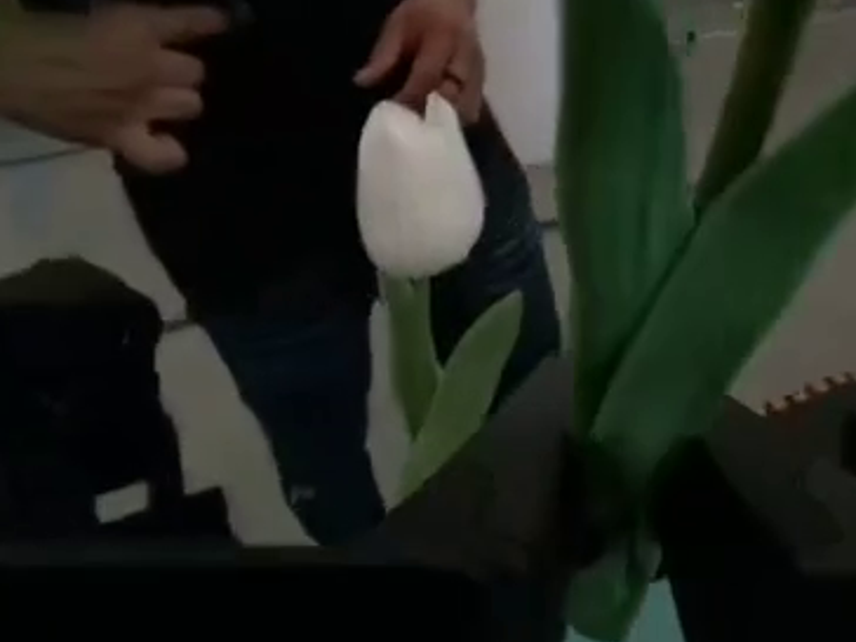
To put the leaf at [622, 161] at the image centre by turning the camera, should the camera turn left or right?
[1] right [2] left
1
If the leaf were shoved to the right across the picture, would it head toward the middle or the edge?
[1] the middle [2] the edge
2
